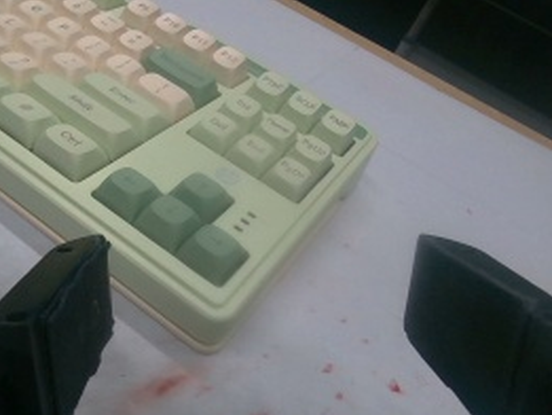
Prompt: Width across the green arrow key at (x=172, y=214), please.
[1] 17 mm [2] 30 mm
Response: 1

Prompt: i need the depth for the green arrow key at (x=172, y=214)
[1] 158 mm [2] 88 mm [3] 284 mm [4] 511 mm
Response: 1

